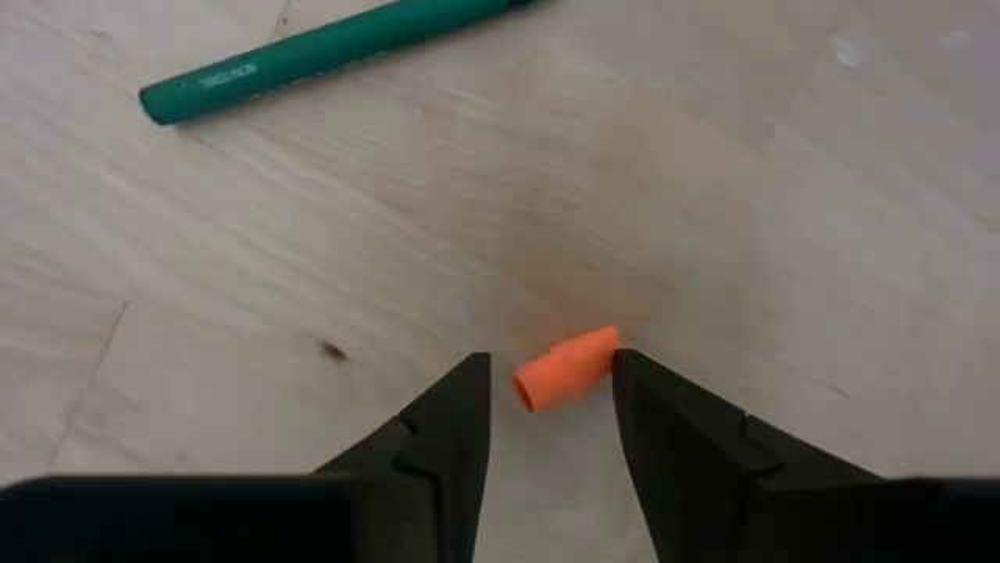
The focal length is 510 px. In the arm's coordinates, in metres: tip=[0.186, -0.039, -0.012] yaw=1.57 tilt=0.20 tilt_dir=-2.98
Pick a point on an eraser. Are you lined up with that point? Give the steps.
Eraser: at (566, 371)
Spot straight below the gripper: (551, 370)
Error right in the picture ~ 0.002 m
Error up in the picture ~ 0.001 m
Picture right, in the arm's axes = (cos(yaw), sin(yaw)) = (cos(1.57), sin(1.57)) = (0.001, 1.000)
Picture up, in the arm's axes = (-sin(yaw), cos(yaw)) = (-1.000, 0.001)
Move = error right * picture right + error up * picture up = 0.002 * (0.001, 1.000) + 0.001 * (-1.000, 0.001) = (-0.001, 0.002) m
New position = tip + move = (0.186, -0.039) + (-0.001, 0.002) = (0.185, -0.037) m
Length of the move = sqrt((-0.001)**2 + 0.002**2) = 0.002 m
Lined up (within 0.02 m)? 0.002 < 0.02, so yes
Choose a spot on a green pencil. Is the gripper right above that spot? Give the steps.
Green pencil: at (313, 58)
Spot straight below the gripper: (551, 370)
Error right in the picture ~ -0.048 m
Error up in the picture ~ 0.063 m
Picture right, in the arm's axes = (cos(yaw), sin(yaw)) = (cos(1.57), sin(1.57)) = (0.001, 1.000)
Picture up, in the arm's axes = (-sin(yaw), cos(yaw)) = (-1.000, 0.001)
Move = error right * picture right + error up * picture up = -0.048 * (0.001, 1.000) + 0.063 * (-1.000, 0.001) = (-0.063, -0.048) m
New position = tip + move = (0.186, -0.039) + (-0.063, -0.048) = (0.123, -0.087) m
Length of the move = sqrt((-0.063)**2 + (-0.048)**2) = 0.079 m
Lined up (within 0.02 m)? 0.079 >= 0.02, so no
